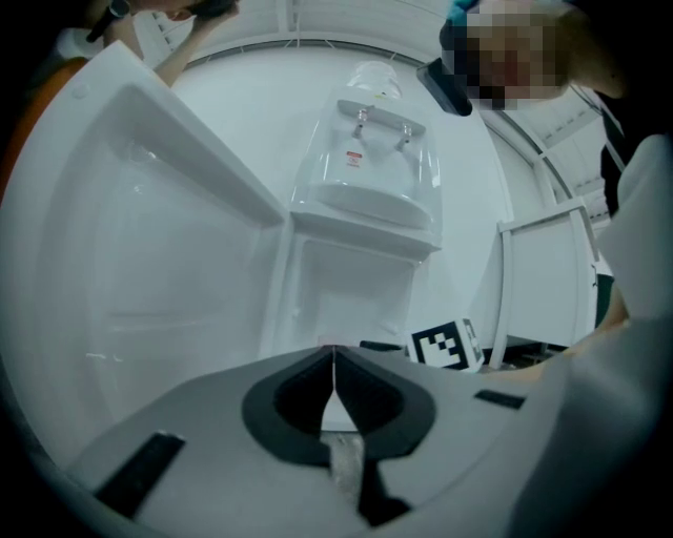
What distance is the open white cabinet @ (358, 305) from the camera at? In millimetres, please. 438 mm
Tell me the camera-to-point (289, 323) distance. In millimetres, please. 276 mm
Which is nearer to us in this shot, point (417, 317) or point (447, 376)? Point (447, 376)
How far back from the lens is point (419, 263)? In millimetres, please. 304 mm
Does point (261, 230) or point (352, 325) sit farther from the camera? Point (352, 325)
